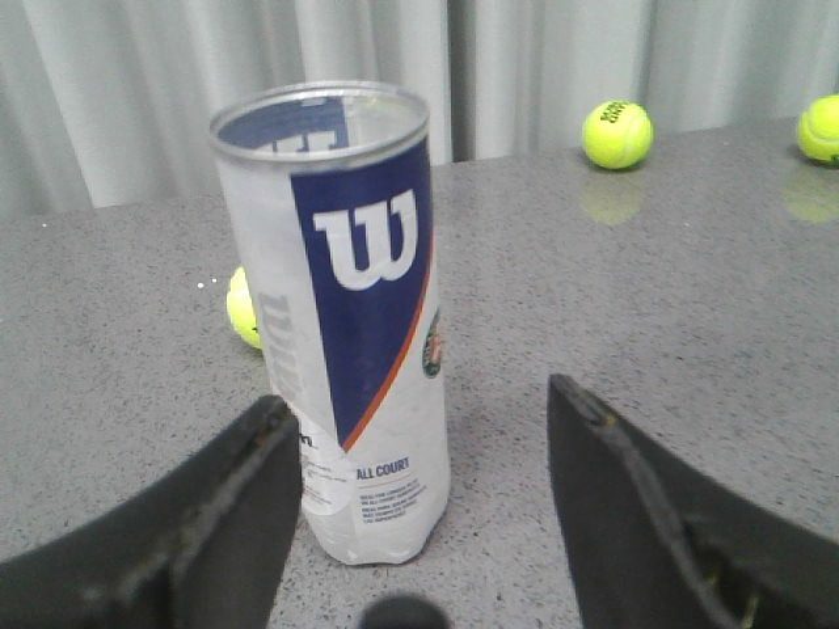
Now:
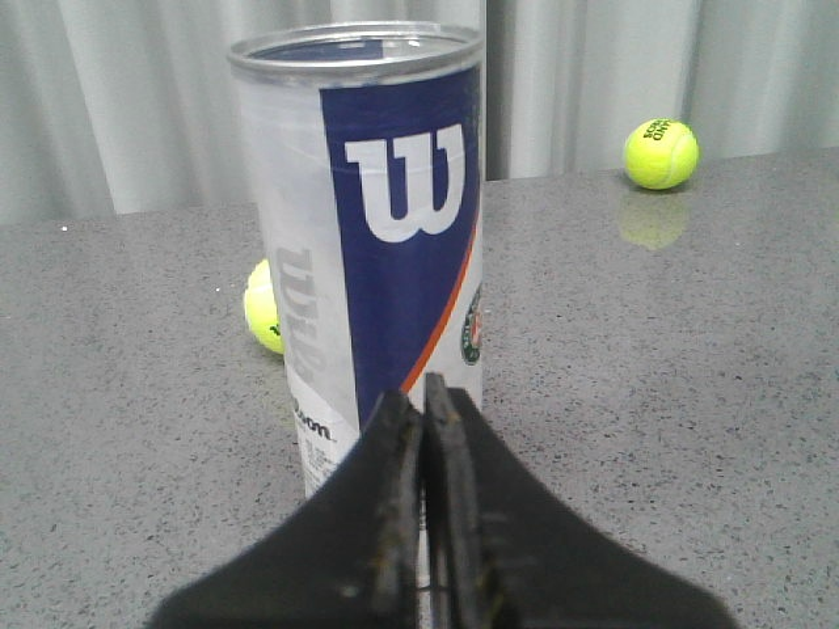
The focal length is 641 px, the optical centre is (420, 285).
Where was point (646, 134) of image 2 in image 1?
[603, 116]
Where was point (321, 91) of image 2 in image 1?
[291, 176]
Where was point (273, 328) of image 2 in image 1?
[254, 329]
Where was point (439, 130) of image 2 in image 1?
[393, 198]
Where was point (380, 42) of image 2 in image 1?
[342, 100]
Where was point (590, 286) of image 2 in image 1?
[550, 271]
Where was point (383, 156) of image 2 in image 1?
[346, 223]
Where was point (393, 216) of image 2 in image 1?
[357, 269]
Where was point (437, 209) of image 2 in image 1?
[394, 259]
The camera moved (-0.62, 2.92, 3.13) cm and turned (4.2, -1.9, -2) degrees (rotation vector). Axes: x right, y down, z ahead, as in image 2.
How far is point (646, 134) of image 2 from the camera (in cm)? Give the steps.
Match in image 1: (603, 116)
Lens distortion: small
With the camera's turn undone = (603, 116) rotated by (-4.2, 1.9, 2) degrees = (628, 171)
Disparity in y = 171 - 134 = 37 px
Pixels from centre = 171 - 285 = -114 px
Depth = (focal length * move down - pixels from centre * move ahead) / disparity = (641 * 2.92 - (-114) * 3.13) / 37 = (1871.72 - (-356.82)) / 37 = 2228.54 / 37 = 60.2 cm
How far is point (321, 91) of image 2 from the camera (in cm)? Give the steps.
Match in image 1: (291, 176)
Lens distortion: small
With the camera's turn undone = (291, 176) rotated by (-4.2, 1.9, 2) degrees = (317, 220)
Disparity in y = 220 - 91 = 129 px
Pixels from centre = 220 - 285 = -65 px
Depth = (focal length * move down - pixels from centre * move ahead) / disparity = (641 * 2.92 - (-65) * 3.13) / 129 = (1871.72 - (-203.45)) / 129 = 2075.17 / 129 = 16.1 cm
